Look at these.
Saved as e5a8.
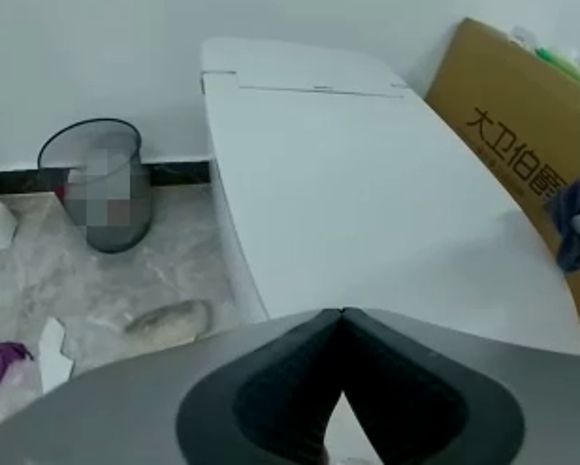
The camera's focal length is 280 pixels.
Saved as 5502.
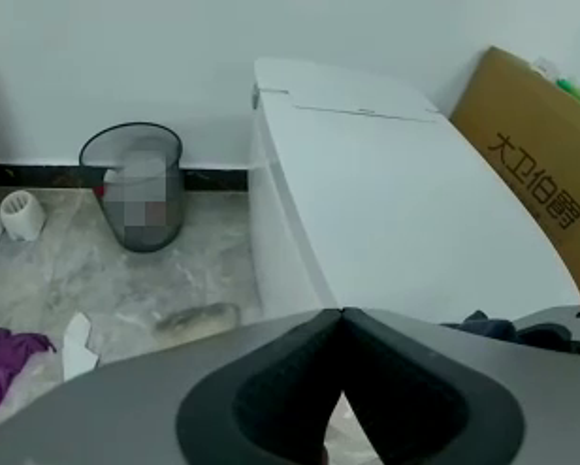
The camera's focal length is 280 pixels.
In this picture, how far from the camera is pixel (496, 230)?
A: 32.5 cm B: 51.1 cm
A
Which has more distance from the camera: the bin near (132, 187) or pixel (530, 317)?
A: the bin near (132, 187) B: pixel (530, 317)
A
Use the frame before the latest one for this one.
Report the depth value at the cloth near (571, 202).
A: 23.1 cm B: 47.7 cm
A
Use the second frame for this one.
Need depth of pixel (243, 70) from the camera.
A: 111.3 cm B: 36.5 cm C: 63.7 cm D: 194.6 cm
C
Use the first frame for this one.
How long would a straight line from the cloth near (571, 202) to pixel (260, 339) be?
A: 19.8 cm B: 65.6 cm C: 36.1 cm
C
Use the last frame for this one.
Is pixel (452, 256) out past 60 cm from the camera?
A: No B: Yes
A
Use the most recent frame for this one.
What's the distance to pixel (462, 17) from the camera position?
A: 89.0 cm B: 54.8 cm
B
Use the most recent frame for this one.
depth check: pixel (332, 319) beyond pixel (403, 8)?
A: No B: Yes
A
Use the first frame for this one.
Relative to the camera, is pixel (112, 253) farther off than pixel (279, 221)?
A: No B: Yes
B
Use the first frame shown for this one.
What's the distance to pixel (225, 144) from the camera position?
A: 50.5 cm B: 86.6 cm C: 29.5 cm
C
